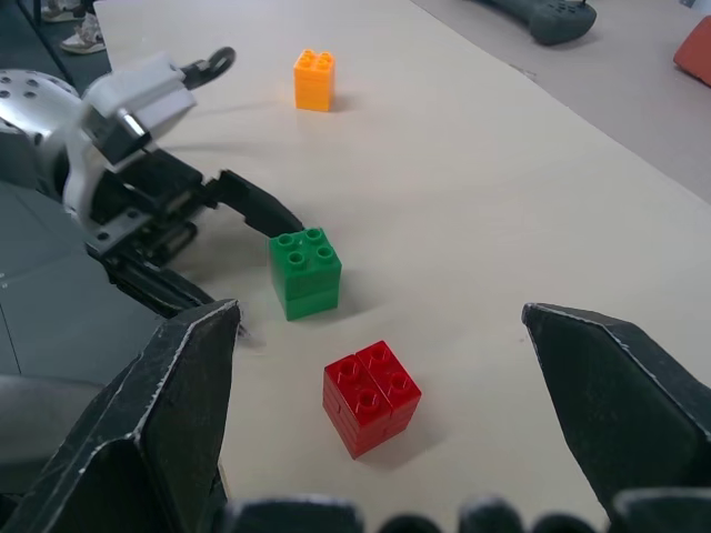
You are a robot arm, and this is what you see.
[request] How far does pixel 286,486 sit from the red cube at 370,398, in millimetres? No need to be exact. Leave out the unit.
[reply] 56
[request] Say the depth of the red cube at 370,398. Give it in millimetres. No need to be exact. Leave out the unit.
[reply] 178
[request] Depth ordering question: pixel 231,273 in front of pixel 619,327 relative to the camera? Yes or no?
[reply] no
